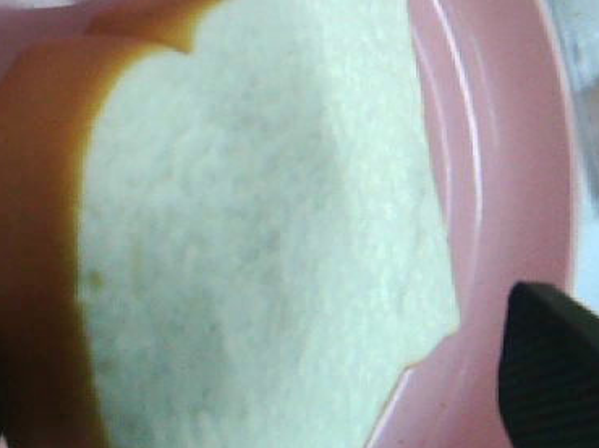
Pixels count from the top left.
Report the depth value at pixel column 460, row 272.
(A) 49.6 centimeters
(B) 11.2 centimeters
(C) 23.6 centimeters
(C) 23.6 centimeters
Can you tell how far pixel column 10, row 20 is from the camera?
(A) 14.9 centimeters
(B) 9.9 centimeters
(A) 14.9 centimeters
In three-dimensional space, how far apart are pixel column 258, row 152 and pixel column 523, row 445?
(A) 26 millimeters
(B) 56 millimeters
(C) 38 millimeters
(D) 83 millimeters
(B) 56 millimeters
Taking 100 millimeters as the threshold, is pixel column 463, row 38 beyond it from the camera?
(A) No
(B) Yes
(B) Yes
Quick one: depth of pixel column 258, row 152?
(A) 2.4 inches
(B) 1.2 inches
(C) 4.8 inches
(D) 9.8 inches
(C) 4.8 inches
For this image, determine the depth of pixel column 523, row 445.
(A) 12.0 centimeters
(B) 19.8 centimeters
(A) 12.0 centimeters
